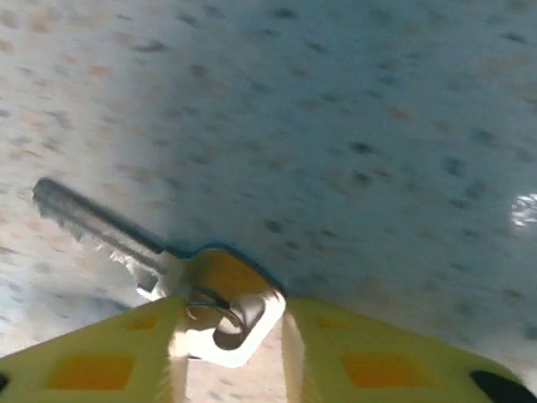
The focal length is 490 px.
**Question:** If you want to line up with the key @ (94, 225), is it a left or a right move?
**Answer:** It's left for the key @ (94, 225).

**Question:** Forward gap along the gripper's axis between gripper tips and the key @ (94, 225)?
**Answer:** 1.2 cm or so.

